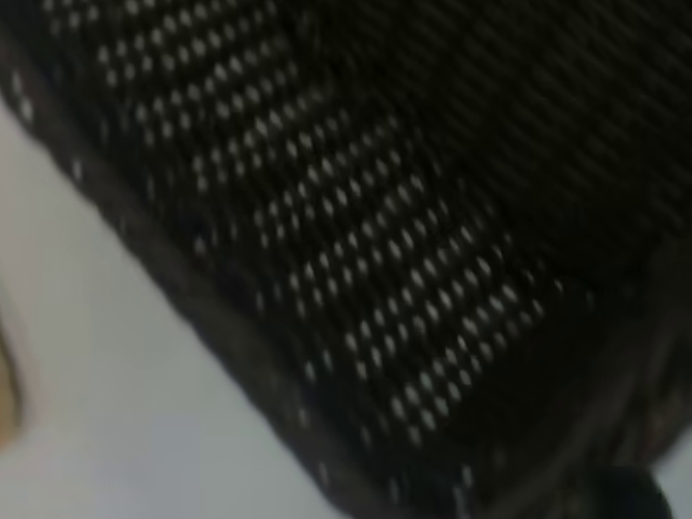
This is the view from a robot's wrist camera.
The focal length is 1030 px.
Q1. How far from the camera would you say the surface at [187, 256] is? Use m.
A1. 0.259 m

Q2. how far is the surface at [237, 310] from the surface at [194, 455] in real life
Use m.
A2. 0.178 m

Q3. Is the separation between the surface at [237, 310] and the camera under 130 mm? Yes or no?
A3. No

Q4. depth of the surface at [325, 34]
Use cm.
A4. 32.3 cm

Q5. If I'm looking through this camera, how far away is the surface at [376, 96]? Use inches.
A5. 12.4 in

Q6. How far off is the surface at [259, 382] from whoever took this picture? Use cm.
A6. 25.0 cm

